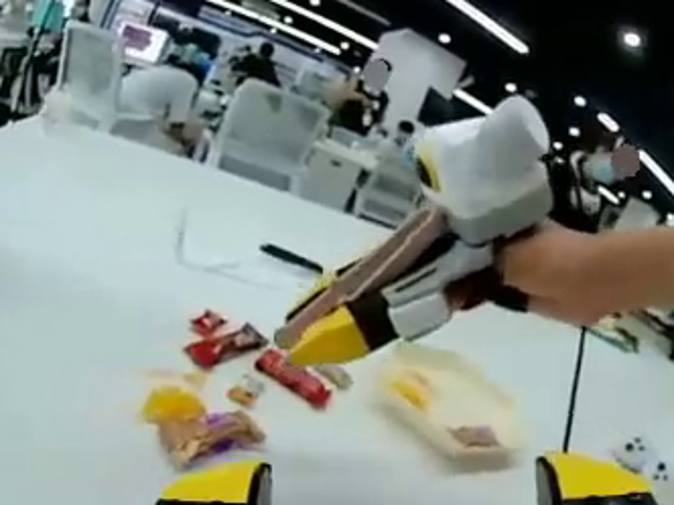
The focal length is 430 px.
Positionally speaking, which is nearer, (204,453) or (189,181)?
(204,453)

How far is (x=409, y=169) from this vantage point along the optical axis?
328.3 cm

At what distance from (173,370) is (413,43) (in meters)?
5.619

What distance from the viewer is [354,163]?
2.982 m

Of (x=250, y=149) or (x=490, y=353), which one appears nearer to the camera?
(x=490, y=353)

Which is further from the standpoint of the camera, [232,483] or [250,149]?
[250,149]

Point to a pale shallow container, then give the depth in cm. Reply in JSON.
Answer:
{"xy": [449, 404], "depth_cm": 49.9}

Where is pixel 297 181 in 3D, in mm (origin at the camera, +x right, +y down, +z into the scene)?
(-206, -360, 2175)

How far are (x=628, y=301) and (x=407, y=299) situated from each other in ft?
0.484

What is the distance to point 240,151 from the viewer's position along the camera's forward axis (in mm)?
2001

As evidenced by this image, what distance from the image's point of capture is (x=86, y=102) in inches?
62.92

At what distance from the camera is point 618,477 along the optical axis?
7.6cm

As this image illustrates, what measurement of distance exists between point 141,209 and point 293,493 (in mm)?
547

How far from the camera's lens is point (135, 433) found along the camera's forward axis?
28.7 centimetres

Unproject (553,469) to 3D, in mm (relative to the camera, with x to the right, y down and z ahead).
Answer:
(52, 54, 87)

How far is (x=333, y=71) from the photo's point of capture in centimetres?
552.5

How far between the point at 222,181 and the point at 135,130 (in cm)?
108.9

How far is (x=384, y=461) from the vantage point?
0.374m
